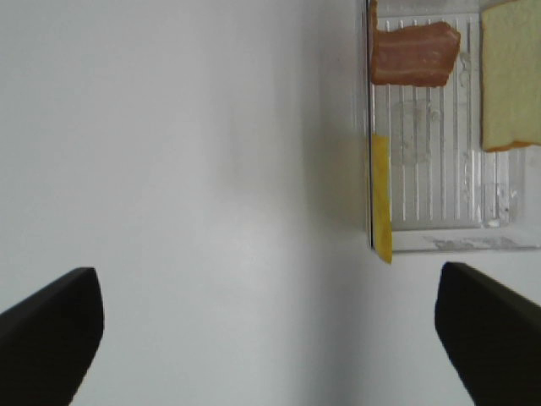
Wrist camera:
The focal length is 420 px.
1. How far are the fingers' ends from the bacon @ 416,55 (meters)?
0.277 m
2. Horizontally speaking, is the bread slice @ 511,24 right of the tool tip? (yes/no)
yes
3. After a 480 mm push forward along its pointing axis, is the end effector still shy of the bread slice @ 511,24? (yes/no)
no
